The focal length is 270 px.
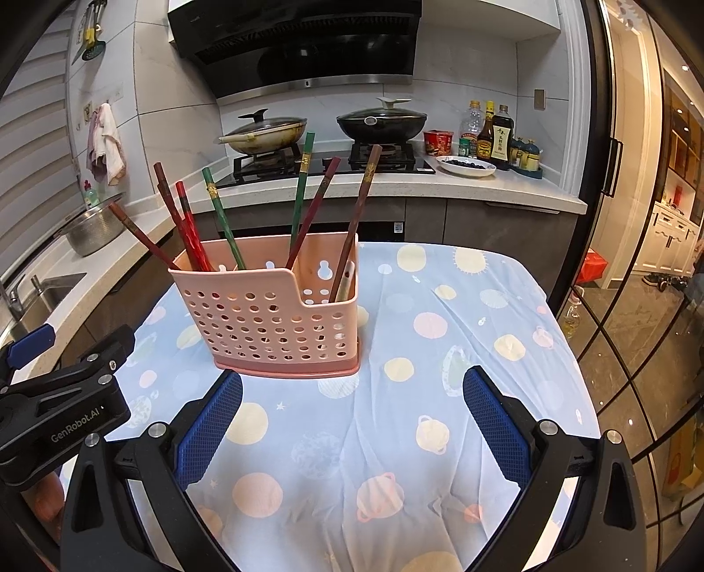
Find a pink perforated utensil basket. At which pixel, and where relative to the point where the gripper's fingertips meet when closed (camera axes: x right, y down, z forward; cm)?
(273, 317), offset (-7.5, -1.7, 11.4)

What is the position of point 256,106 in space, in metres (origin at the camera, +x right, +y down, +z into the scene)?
(-0.456, -0.885, 0.993)

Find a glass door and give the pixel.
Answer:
(638, 264)

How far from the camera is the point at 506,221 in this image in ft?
2.35

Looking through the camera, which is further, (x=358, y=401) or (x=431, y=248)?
(x=431, y=248)

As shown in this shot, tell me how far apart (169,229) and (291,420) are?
2.258 ft

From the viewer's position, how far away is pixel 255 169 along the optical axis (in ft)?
2.89

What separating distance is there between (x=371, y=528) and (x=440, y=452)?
9.7 centimetres

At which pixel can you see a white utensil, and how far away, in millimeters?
[348,277], 274 millimeters

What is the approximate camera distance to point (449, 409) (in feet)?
0.84

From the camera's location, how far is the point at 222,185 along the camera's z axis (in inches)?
31.03

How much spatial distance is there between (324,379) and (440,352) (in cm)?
14.3

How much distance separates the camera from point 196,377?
0.29 metres

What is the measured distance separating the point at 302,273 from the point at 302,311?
0.195 ft

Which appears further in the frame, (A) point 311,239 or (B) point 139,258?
(B) point 139,258

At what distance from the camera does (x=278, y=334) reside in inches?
10.11

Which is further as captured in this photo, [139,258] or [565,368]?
[139,258]

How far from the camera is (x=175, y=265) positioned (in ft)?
0.75

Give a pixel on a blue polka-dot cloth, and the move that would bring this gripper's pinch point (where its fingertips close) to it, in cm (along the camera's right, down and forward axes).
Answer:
[352, 440], offset (-0.2, 10.2, 10.7)

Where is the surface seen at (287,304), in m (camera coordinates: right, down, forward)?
(-0.057, 0.008, 0.233)

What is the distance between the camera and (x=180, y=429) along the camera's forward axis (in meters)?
0.06
